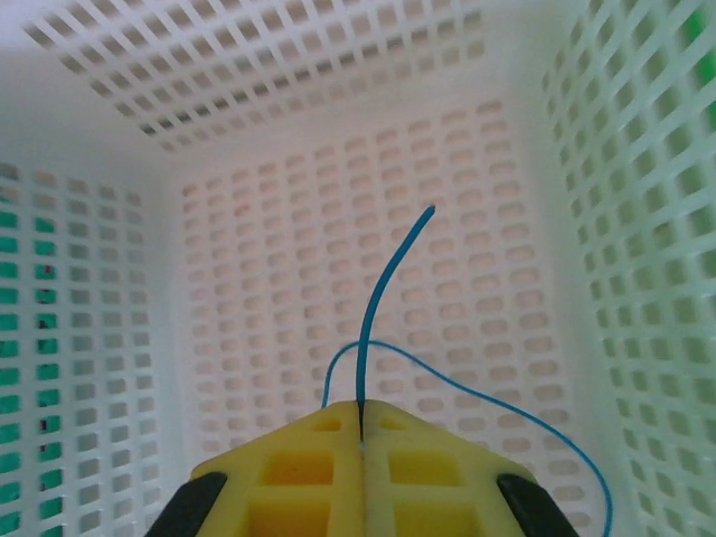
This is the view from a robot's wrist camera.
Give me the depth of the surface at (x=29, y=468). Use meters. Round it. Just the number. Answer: 0.16
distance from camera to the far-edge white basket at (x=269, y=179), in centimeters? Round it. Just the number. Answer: 22
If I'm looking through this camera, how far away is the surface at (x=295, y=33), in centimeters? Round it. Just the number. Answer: 17
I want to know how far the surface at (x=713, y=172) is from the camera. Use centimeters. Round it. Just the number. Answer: 10
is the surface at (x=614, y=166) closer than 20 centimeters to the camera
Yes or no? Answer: Yes.
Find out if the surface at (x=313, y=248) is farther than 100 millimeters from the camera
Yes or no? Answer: Yes.
